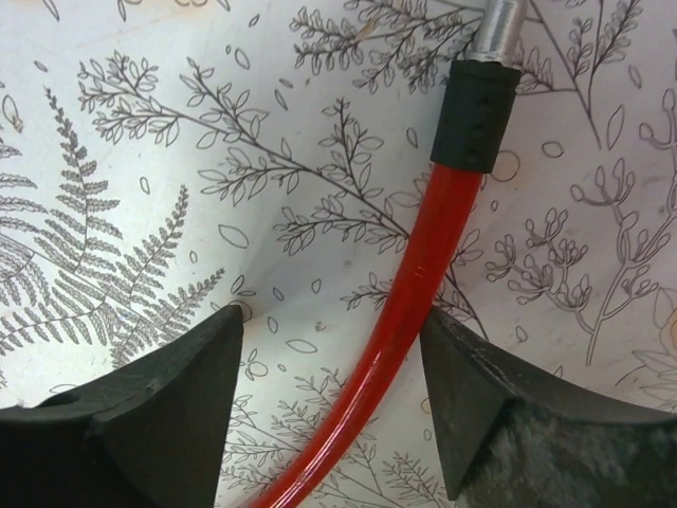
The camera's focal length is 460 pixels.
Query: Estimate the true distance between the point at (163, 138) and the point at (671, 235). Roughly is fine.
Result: about 0.15 m
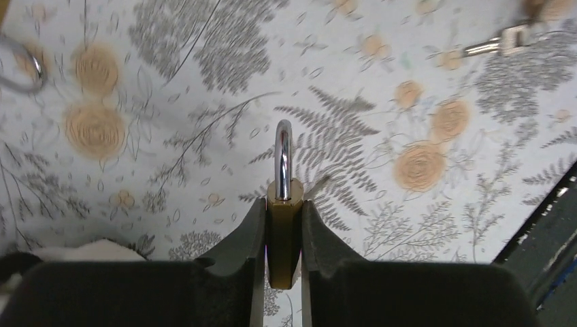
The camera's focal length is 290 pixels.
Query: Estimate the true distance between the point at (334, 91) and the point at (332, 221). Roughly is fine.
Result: about 0.10 m
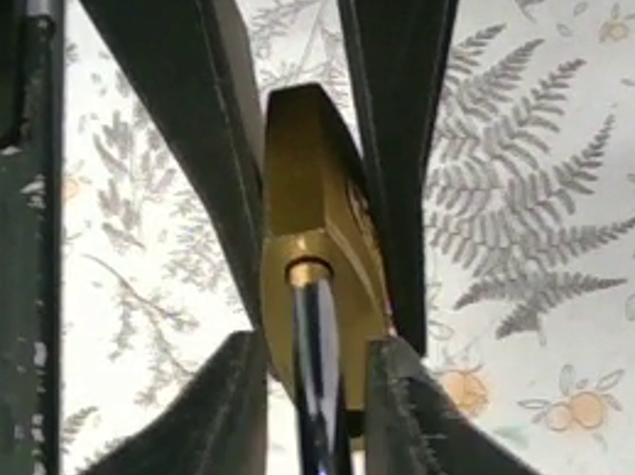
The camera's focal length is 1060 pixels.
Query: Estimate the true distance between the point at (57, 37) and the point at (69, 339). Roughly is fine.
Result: about 0.16 m
